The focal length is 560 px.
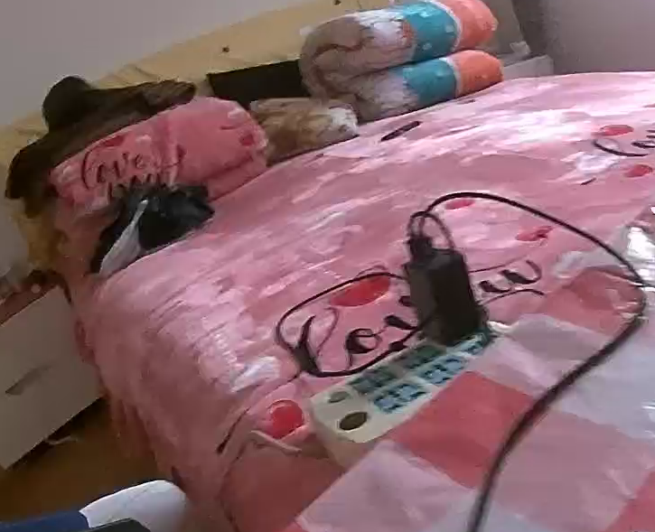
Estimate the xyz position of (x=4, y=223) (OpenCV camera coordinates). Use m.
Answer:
(-1.203, -0.220, 1.837)

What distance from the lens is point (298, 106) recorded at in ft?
6.236

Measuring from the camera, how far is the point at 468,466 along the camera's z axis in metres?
0.209

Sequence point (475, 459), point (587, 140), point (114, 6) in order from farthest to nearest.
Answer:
1. point (114, 6)
2. point (587, 140)
3. point (475, 459)

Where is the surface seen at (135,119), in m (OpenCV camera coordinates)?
(-0.585, -0.465, 1.600)

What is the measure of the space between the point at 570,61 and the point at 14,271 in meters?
2.811

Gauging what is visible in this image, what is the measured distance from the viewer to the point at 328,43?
1970 millimetres

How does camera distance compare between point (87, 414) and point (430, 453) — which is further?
point (87, 414)

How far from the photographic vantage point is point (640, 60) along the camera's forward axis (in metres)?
2.364

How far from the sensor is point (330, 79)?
202.8 cm

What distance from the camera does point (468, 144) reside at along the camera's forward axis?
113.3 cm

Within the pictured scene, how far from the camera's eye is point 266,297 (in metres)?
0.754

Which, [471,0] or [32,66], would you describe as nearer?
[32,66]

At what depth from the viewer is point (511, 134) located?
3.605ft

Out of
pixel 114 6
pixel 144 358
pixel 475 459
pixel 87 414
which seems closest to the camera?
pixel 475 459

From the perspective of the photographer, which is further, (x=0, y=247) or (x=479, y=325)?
(x=0, y=247)

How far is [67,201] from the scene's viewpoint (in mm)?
1436

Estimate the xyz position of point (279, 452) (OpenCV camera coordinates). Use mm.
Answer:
(-39, 141, 412)

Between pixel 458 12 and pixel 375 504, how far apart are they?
6.893 ft

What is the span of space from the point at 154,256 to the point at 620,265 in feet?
3.698

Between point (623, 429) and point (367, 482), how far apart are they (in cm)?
11.0

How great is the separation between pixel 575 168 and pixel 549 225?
0.212 m

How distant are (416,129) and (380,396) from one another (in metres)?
1.208
